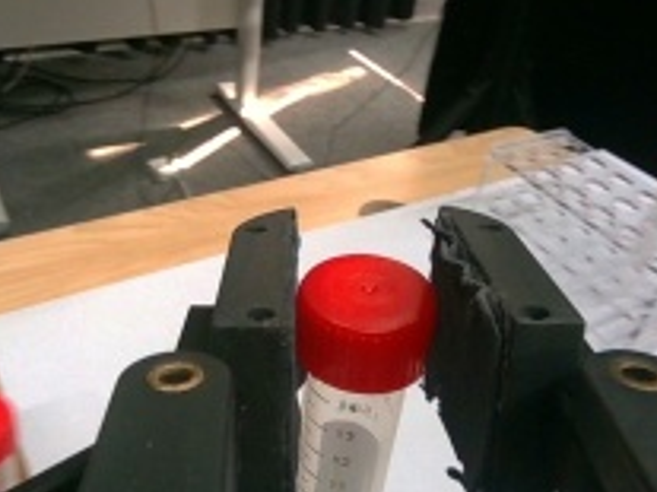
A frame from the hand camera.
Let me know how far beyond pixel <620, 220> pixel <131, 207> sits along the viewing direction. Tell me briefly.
Compared with pixel <620, 220>, pixel <131, 207> is farther from the lens by 109.5 centimeters.

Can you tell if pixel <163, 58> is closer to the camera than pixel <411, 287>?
no

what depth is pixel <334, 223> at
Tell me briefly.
In camera coordinates, pixel <334, 223> has a depth of 55.2 centimeters.

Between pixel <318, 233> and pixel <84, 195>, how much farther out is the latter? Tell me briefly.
The range offset of pixel <84, 195> beyond pixel <318, 233> is 105.3 centimeters.

